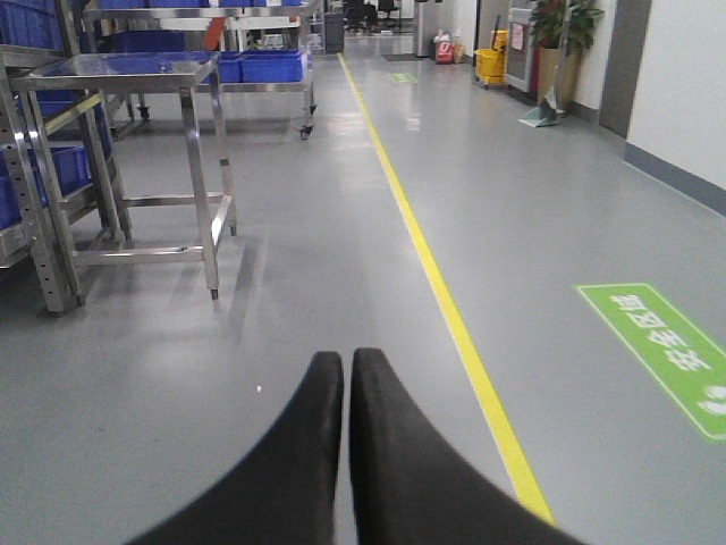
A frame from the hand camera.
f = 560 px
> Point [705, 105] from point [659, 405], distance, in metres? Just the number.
1.90
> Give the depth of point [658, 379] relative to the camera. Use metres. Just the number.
1.57
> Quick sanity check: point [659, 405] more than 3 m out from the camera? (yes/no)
no
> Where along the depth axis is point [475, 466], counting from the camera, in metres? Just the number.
1.29
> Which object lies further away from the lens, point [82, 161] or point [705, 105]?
point [705, 105]
